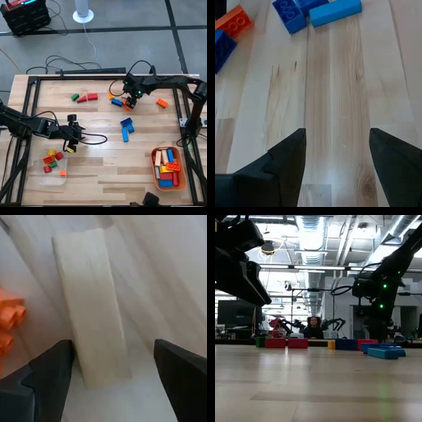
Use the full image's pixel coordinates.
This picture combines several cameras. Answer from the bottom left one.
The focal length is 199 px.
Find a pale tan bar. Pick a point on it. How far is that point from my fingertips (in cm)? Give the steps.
Where the fingertips would meet: at (116, 347), depth: about 10.9 cm
Pale tan bar: at (91, 307), depth: about 9.5 cm
Ahead = object depth - fingertip depth = 9.5 - 10.9 = -1.4 cm
Right of the fingertips: about -1.3 cm
Down from the fingertips: about -2.1 cm
Straight-line distance = sqrt(ahead^2 + right^2 + down^2) = sqrt((-1.4)^2 + (-1.3)^2 + (-2.1)^2) = 2.8 cm
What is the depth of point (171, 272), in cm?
11.5
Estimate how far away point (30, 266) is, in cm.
10.5
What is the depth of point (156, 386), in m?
0.119
